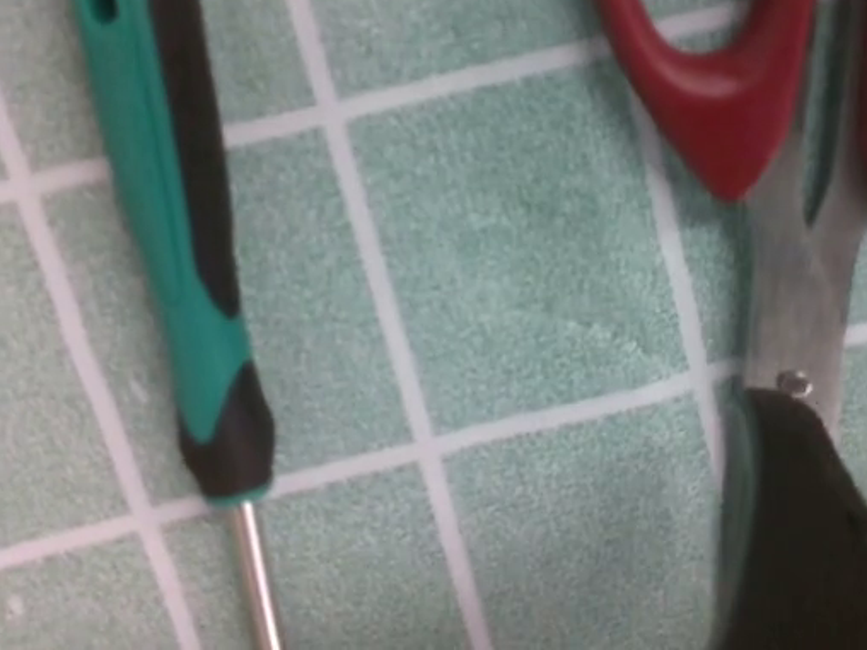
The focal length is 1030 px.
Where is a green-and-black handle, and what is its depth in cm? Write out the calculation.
Pixel: (168, 174)
Opposite edges: (112, 173), (224, 154)
Apparent size = √((224 − 112)² + (173 − 154)²) = 114 px
Actual size ≈ 1.5 cm
Depth = focal length × actual size / apparent size = 1030 × 1.5 / 114 = 13.6 cm
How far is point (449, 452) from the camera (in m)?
0.163
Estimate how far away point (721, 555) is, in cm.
16.8
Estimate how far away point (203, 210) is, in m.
0.141
